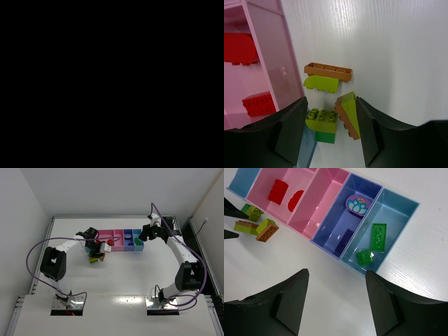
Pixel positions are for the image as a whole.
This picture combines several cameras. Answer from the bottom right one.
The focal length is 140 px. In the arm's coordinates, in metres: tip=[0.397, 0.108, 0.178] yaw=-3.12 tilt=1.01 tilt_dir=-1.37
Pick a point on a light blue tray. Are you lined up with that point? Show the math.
Light blue tray: at (239, 180)
Spot straight below the gripper: (357, 272)
Error right in the picture ~ -0.318 m
Error up in the picture ~ 0.258 m
Picture right, in the arm's axes = (cos(yaw), sin(yaw)) = (cos(-3.12), sin(-3.12)) = (-1.000, -0.022)
Picture up, in the arm's axes = (-sin(yaw), cos(yaw)) = (0.022, -1.000)
Move = error right * picture right + error up * picture up = -0.318 * (-1.000, -0.022) + 0.258 * (0.022, -1.000) = (0.324, -0.251) m
New position = tip + move = (0.397, 0.108) + (0.324, -0.251) = (0.721, -0.143) m
Length of the move = sqrt(0.324**2 + (-0.251)**2) = 0.410 m
Lined up (within 0.02 m)? 0.410 >= 0.02, so no
